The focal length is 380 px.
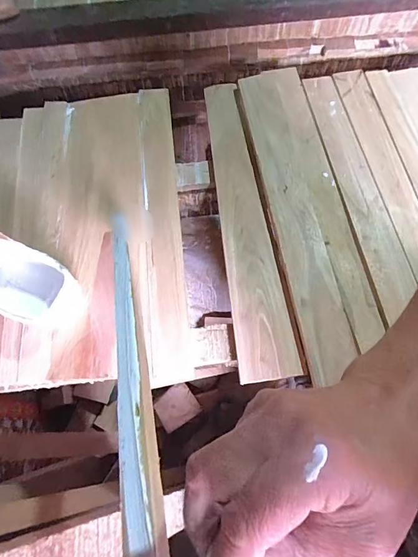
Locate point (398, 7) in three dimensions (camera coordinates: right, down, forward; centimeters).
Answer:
(37.2, -53.3, 75.1)

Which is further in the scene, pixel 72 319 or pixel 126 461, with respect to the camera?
pixel 72 319

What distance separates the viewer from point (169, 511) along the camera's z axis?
0.880 metres

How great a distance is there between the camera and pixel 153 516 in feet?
0.868

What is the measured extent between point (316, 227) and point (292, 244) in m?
0.060

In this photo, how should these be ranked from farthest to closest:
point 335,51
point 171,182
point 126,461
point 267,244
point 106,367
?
point 335,51
point 171,182
point 267,244
point 106,367
point 126,461

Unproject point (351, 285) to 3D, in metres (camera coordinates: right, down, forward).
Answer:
(0.233, 0.012, 0.626)

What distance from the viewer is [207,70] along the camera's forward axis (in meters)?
0.829

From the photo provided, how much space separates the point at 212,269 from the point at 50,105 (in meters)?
0.559

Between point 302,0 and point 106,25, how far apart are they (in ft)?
1.232

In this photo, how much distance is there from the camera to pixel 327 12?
0.748m

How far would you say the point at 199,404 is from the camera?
117.7 cm

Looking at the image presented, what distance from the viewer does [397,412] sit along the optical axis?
0.640 ft

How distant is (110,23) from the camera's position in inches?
28.66

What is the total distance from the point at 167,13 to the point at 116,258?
1.730 feet

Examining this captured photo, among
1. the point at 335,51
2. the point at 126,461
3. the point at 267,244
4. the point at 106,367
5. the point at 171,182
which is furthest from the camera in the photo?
the point at 335,51

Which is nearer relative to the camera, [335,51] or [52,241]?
[52,241]

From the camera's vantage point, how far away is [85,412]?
1154 millimetres

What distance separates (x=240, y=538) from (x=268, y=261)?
520 mm

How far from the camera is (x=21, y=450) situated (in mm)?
757

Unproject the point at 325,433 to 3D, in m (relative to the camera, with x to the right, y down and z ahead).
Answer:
(0.049, 0.065, 0.162)

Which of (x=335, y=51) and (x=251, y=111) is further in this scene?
(x=335, y=51)

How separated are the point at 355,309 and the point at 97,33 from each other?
70.5 cm
